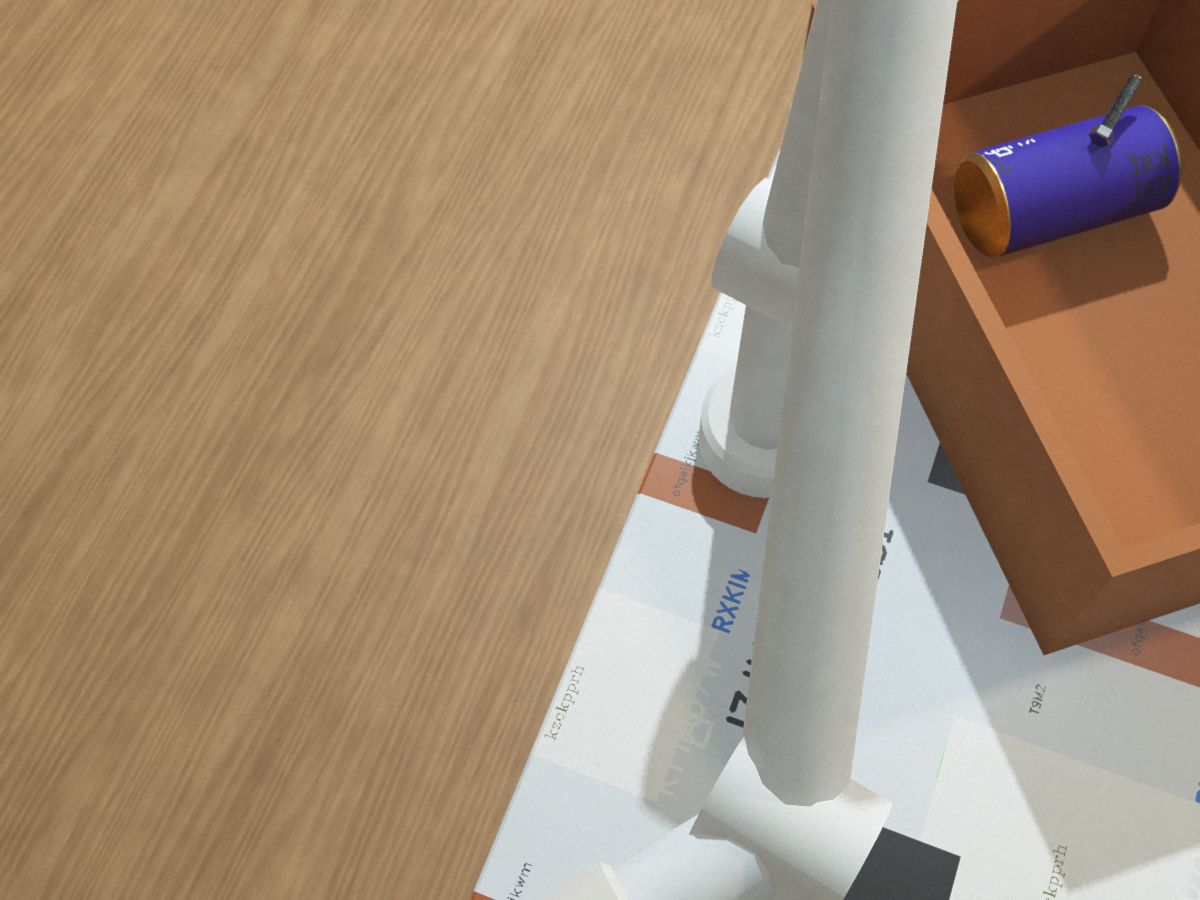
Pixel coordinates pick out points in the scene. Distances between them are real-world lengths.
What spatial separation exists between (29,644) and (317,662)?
0.324 meters

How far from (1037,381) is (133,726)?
1077 millimetres

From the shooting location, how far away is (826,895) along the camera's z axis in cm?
53.7

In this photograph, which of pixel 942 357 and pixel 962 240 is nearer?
pixel 942 357

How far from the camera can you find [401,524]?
63.82 inches

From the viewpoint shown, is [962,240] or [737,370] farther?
[962,240]

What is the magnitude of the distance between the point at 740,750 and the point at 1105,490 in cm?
36.4

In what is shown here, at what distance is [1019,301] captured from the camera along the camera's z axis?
871 mm

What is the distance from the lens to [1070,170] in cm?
83.7

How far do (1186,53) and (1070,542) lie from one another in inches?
15.44

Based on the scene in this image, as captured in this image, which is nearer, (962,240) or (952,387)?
(952,387)

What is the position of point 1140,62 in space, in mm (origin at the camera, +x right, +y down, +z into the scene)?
(368, -264, 955)

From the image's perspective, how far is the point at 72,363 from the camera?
172.1cm

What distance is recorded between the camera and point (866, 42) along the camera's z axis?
1.621 ft

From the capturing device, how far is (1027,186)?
0.833 metres

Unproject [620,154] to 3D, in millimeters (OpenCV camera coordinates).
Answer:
(27, -390, 1853)

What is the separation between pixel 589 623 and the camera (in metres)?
0.784

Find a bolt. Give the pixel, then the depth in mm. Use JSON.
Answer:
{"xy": [1108, 124], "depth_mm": 835}
